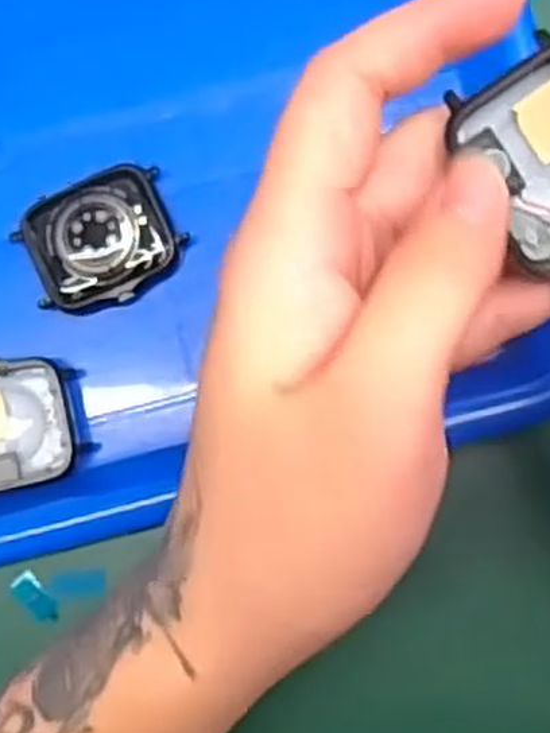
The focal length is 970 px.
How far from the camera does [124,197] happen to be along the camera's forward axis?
292 millimetres

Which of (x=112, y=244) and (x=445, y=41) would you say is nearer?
(x=445, y=41)

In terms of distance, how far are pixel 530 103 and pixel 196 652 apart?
136 millimetres

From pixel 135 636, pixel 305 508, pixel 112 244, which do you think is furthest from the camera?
pixel 112 244

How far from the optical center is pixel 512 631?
0.303 meters

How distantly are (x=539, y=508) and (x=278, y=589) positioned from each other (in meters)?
0.138

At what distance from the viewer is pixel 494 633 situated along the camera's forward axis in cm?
30.3

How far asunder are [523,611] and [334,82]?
0.602 ft

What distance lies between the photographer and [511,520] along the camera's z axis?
0.302 meters

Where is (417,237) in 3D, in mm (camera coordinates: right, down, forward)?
(28, -25, 192)

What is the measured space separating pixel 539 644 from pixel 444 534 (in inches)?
1.73

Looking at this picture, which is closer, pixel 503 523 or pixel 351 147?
pixel 351 147

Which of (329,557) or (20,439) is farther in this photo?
(20,439)

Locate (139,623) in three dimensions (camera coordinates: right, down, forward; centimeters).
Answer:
(-2.8, 5.3, 20.5)

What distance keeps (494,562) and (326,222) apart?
0.154 metres

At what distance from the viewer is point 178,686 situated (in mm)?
199

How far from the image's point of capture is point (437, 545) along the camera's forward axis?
1.000 feet

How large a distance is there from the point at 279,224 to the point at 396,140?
0.043 meters

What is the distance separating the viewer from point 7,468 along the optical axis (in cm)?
29.7

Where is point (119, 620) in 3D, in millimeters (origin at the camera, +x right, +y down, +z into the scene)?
(-33, 53, 207)

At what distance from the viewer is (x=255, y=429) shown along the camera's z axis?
0.184 meters

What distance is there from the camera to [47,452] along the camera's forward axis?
0.297m

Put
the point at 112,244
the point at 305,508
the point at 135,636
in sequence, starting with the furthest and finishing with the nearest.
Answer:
the point at 112,244 → the point at 135,636 → the point at 305,508
